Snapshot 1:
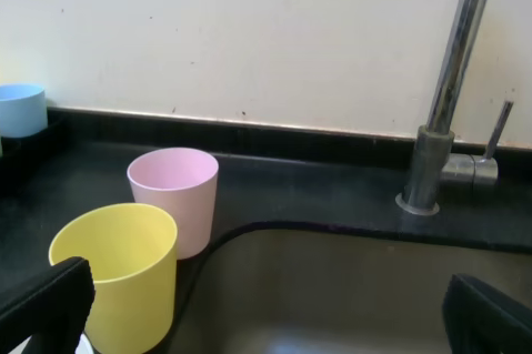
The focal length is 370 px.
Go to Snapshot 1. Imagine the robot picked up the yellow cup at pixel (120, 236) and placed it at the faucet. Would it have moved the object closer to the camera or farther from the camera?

farther

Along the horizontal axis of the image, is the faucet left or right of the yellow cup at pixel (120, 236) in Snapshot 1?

right

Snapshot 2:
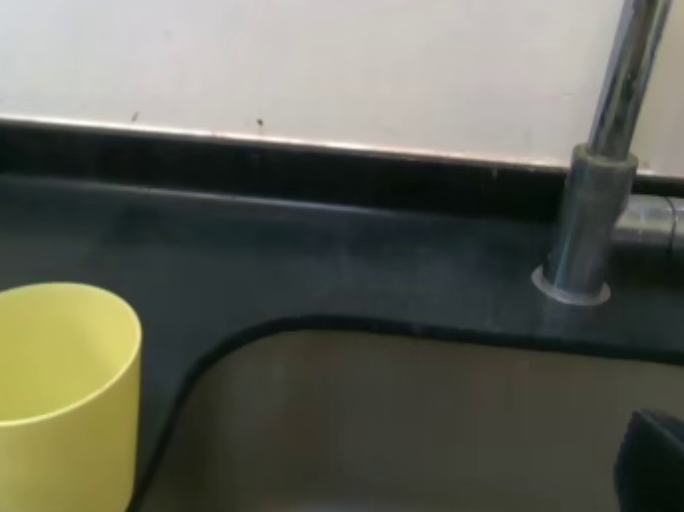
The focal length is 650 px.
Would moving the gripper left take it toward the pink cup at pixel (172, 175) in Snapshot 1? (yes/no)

Yes.

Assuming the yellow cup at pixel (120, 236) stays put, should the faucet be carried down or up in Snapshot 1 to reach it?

down

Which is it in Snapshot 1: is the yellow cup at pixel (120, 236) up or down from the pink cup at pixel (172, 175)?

down

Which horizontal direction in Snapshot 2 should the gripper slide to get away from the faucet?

left

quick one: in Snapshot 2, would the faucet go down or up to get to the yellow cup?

down

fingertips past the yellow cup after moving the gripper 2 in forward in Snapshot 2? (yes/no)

No.

